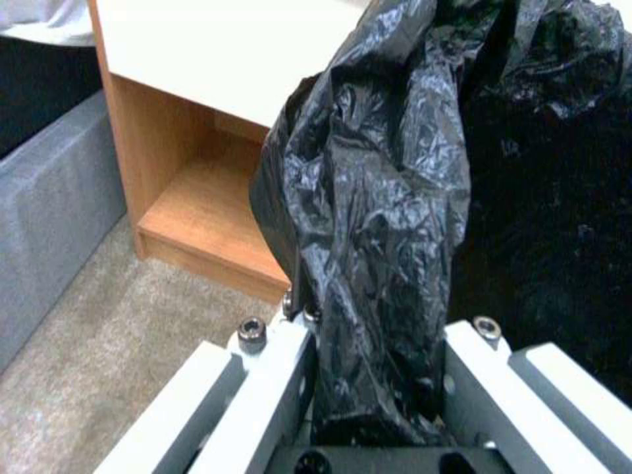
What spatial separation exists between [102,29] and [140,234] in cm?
27.1

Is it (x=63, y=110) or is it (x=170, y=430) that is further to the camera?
(x=63, y=110)

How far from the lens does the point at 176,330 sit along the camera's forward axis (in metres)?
0.544

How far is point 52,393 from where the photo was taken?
1.485ft

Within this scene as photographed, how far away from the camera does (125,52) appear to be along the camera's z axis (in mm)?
417

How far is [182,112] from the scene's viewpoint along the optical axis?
2.113 feet

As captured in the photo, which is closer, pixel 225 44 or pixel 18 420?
pixel 225 44

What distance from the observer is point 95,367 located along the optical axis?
19.05 inches

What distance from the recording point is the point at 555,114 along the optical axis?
0.541 ft

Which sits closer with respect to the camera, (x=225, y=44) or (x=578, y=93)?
(x=578, y=93)

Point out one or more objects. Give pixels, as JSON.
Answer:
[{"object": "black bag", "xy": [375, 216]}]

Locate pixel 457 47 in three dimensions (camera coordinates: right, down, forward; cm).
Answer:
(5.6, -5.5, 12.6)

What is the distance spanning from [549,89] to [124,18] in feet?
1.482

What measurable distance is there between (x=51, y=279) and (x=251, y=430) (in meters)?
0.594

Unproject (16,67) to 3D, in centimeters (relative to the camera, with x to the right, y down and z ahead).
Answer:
(-40.2, -16.8, 43.1)

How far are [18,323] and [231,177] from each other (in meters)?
0.395

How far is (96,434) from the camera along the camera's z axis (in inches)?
17.08

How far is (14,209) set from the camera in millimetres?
418
